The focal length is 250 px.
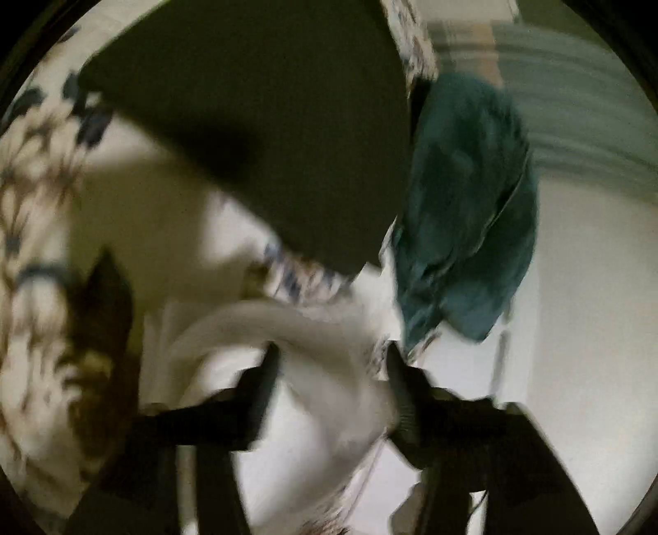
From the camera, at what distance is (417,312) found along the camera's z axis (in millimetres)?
639

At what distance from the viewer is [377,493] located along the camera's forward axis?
2.324ft

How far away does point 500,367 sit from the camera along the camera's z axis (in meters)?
0.817

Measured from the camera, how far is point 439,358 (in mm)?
922

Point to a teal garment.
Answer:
(469, 214)

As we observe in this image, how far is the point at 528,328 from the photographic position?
831mm

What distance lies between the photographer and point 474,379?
2.744 ft

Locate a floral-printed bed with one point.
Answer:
[37,206]

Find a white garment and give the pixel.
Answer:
(329, 395)

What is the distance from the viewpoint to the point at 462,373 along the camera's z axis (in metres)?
0.867

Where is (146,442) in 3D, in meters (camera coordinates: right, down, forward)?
(-0.053, 0.048, 0.048)

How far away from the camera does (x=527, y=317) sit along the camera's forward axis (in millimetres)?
852
